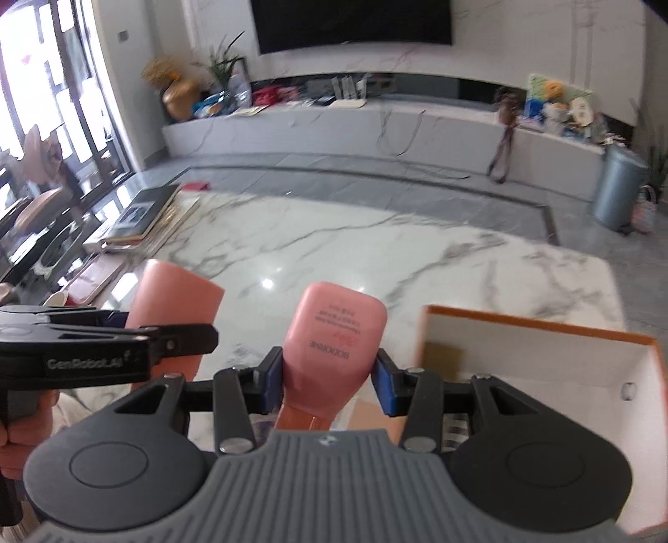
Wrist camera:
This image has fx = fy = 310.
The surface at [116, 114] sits 1971 mm from the camera.
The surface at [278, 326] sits 445 mm from the camera.
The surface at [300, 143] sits 1882 mm from the camera.
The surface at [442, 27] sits 1163 mm from the camera.
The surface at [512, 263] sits 478 mm from the camera.
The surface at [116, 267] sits 590 mm from the camera.
